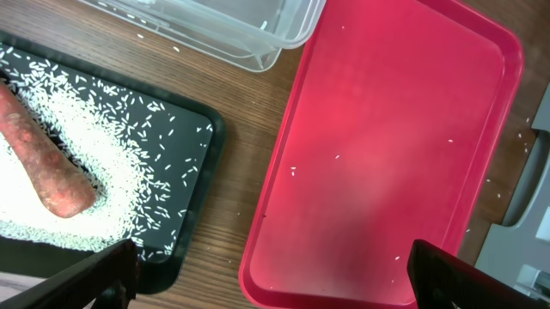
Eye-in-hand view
Operator: Which way is the black tray at pixel (29, 258), left or right of the gripper jaws?
Robot: left
Operator: How far does the carrot at pixel (65, 192) sit from the gripper fingertips?
Robot: approximately 22.1 cm
Operator: Tool tip moves 26 cm along its heading. Still short of the black tray at pixel (29, 258) afterwards? Return a boolean.
Robot: false
